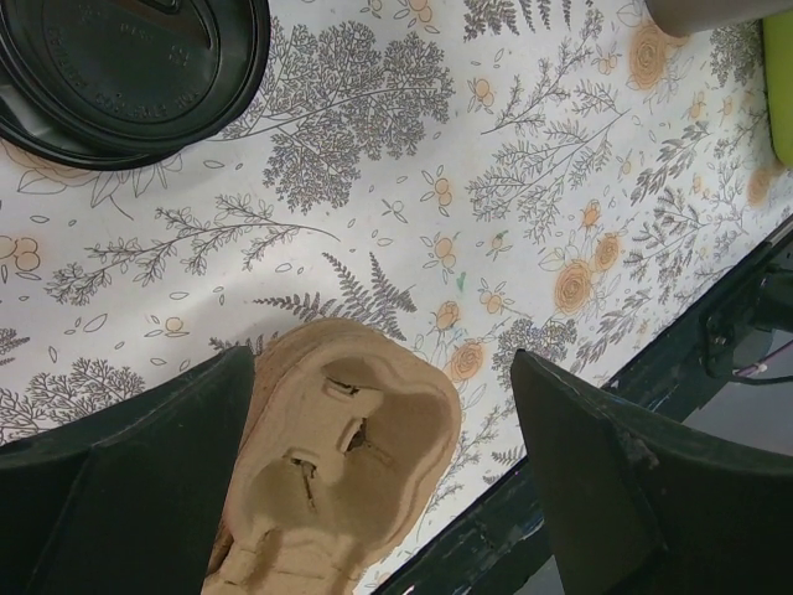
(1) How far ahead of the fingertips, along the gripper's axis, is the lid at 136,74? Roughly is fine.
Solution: 10cm
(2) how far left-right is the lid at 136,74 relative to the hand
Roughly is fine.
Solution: 9cm to the left
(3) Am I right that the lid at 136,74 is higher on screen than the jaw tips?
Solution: yes
